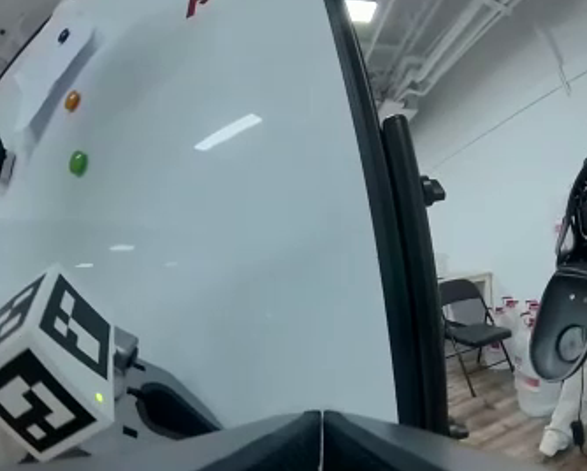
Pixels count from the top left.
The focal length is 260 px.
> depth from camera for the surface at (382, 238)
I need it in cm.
approximately 19.9 cm
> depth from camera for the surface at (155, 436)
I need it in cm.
approximately 15.7 cm
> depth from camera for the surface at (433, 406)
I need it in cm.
approximately 16.5 cm
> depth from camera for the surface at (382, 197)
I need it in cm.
approximately 20.1 cm
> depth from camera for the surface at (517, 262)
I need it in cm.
approximately 198.8 cm
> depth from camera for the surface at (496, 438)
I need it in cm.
approximately 103.6 cm
